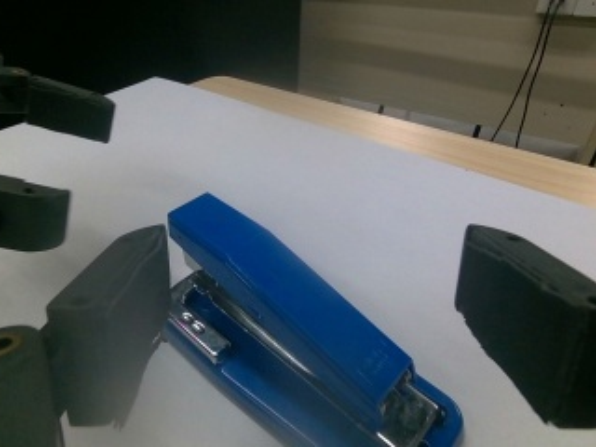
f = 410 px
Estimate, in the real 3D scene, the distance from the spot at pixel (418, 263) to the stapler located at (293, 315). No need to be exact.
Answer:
109 millimetres.
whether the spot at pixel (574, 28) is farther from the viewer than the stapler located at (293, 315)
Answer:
Yes.
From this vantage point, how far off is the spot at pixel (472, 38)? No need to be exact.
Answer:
1217 millimetres.
